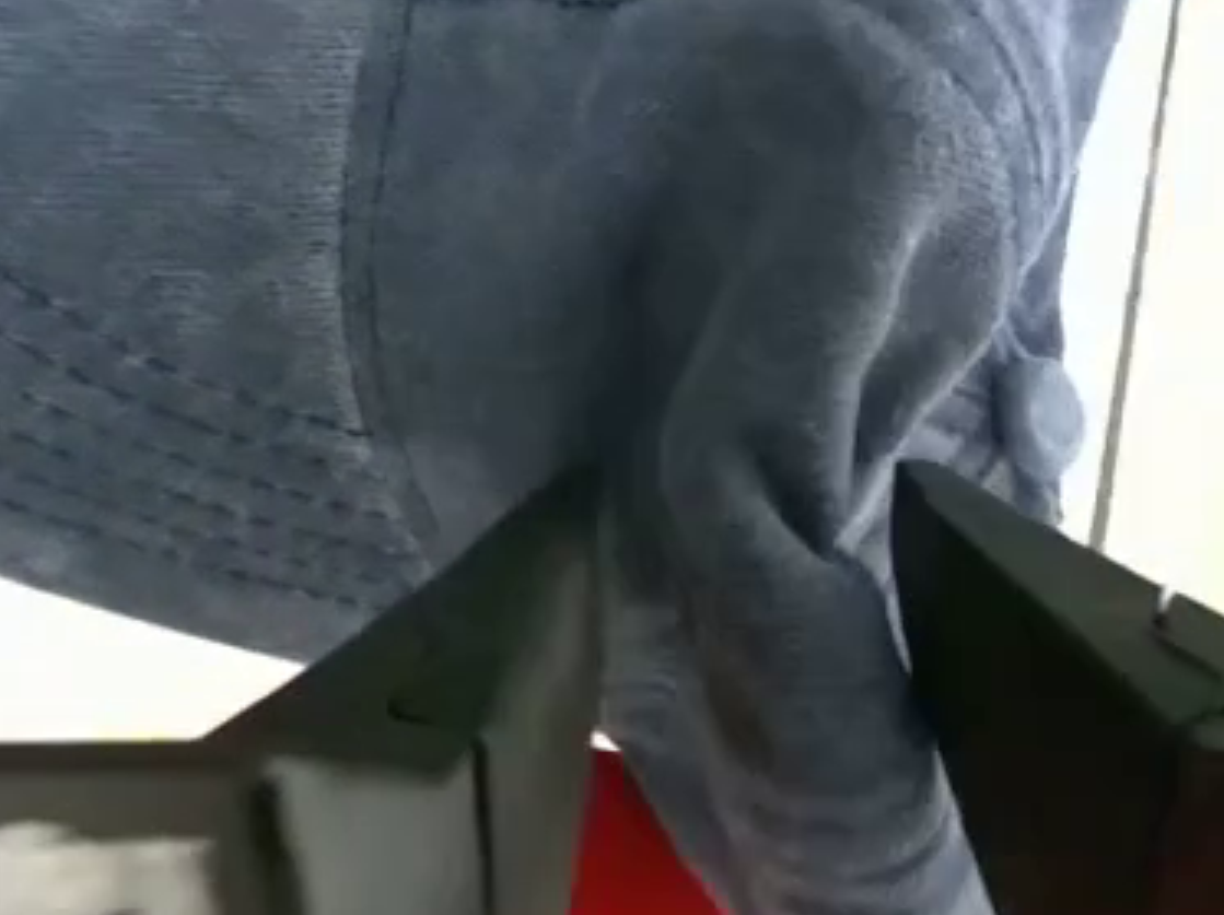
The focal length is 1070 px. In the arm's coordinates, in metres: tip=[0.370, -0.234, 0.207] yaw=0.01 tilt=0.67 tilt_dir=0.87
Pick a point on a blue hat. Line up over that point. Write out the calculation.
Blue hat: pixel (710, 247)
Going straight down, the gripper lands at: (773, 515)
Gap right in the picture ≈ -0.016 m
Gap up in the picture ≈ 0.023 m
Picture right, in the arm's axes = (cos(yaw), sin(yaw)) = (cos(0.01), sin(0.01)) = (1.000, 0.010)
Picture up, in the arm's axes = (-sin(yaw), cos(yaw)) = (-0.010, 1.000)
Move = gap right × picture right + gap up × picture up = -0.016 × (1.000, 0.010) + 0.023 × (-0.010, 1.000) = (-0.016, 0.023) m
Goal = tip + move = (0.370, -0.234) + (-0.016, 0.023) = (0.354, -0.211) m
Distance to move = √((-0.016)² + 0.023²) = 0.028 m
Lined up before moving (within 0.02 m)? 0.028 ≥ 0.02, so no
